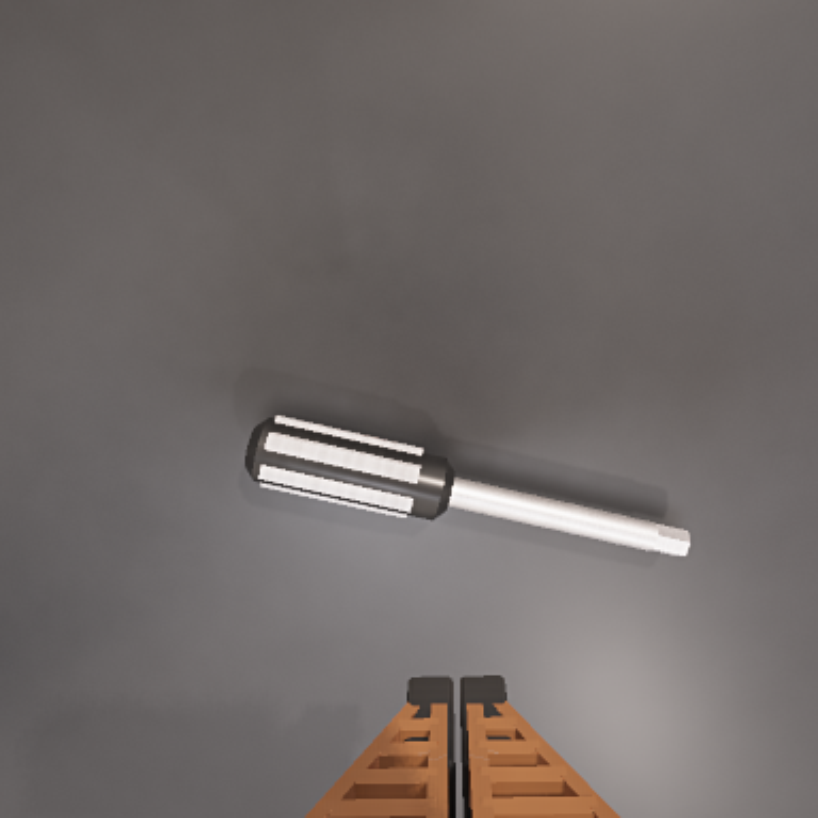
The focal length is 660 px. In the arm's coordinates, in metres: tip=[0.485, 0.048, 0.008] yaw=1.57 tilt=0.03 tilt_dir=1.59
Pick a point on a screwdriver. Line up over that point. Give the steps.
Screwdriver: at (420, 484)
Where the gripper would land: (443, 514)
Gap right in the picture ≈ -0.007 m
Gap up in the picture ≈ 0.016 m
Picture right, in the arm's axes = (cos(yaw), sin(yaw)) = (cos(1.57), sin(1.57)) = (0.001, 1.000)
Picture up, in the arm's axes = (-sin(yaw), cos(yaw)) = (-1.000, 0.001)
Move = gap right × picture right + gap up × picture up = -0.007 × (0.001, 1.000) + 0.016 × (-1.000, 0.001) = (-0.016, -0.007) m
Goal = tip + move = (0.485, 0.048) + (-0.016, -0.007) = (0.469, 0.041) m
Length of the move = √((-0.016)² + (-0.007)²) = 0.017 m
Lined up before the move (within 0.02 m)? 0.017 < 0.02, so yes
